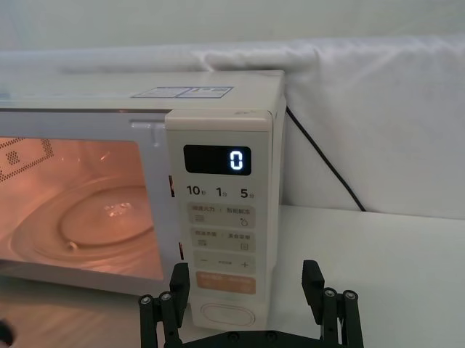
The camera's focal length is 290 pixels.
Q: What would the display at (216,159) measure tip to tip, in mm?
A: It comes to about 52 mm.
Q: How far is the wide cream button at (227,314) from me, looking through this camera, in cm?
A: About 29.9 cm.
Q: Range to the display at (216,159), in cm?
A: Somewhere near 22.0 cm.
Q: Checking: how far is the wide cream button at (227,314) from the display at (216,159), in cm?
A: Looks like 17.7 cm.
